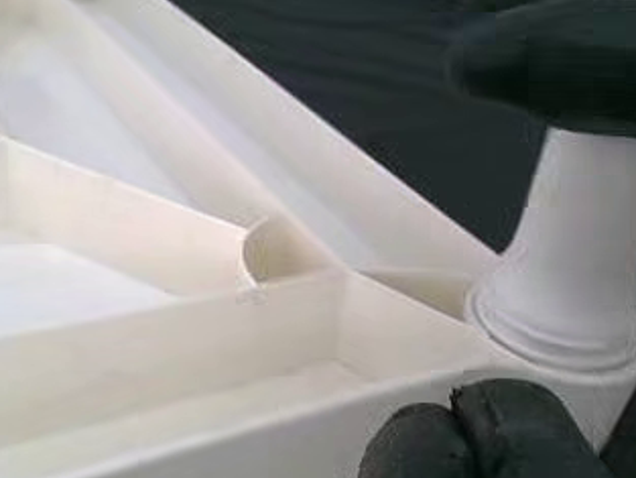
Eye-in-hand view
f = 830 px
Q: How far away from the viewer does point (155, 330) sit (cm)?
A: Approx. 21.8cm
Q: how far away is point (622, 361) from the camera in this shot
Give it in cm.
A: Approx. 21.6cm
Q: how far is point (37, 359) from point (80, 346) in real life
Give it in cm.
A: Approx. 1.0cm
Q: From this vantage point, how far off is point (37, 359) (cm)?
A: Approx. 20.5cm
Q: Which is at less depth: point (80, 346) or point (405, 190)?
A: Point (80, 346)
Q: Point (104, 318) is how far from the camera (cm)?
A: Approx. 21.1cm
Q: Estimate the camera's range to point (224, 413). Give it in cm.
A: Approx. 22.7cm
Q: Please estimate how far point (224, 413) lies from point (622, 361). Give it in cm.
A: Approx. 11.0cm
